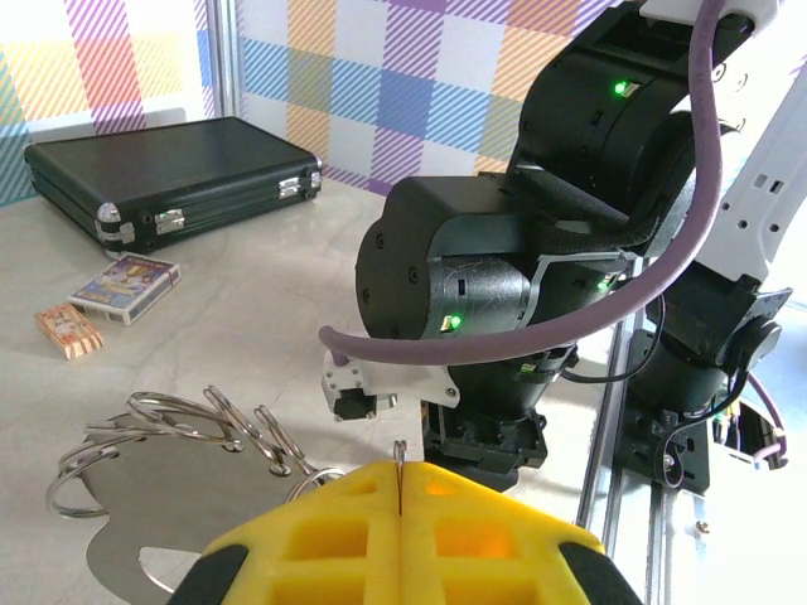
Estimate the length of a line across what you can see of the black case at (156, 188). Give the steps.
Real size ≈ 32.0 cm
Endpoints: (54, 203), (320, 166)
Apparent size = √((320 - 54)² + (203 - 166)²) = 269 px
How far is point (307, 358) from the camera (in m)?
0.448
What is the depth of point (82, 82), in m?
0.664
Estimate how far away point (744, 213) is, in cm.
33.3
